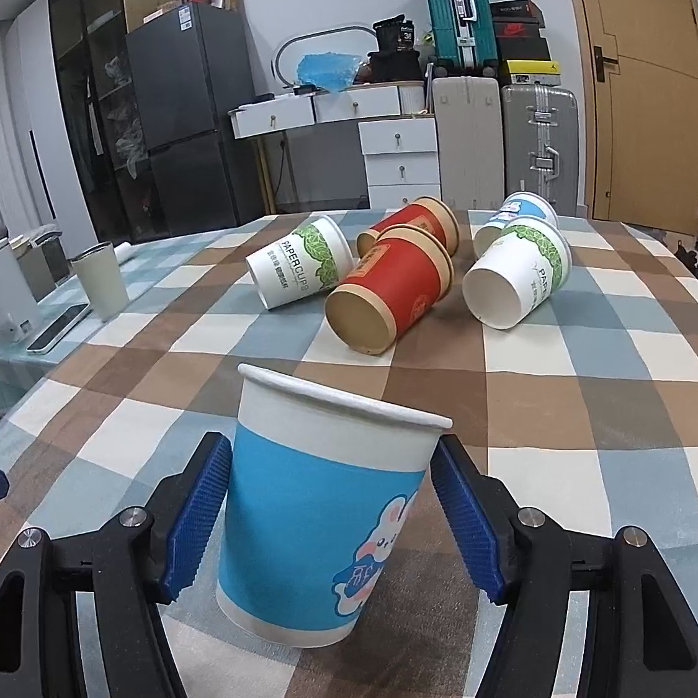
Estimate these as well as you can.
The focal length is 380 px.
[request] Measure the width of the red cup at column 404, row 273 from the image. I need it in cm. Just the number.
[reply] 5.9
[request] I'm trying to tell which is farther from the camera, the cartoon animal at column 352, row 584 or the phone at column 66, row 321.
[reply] phone
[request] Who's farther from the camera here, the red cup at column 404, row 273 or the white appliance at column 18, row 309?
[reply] white appliance
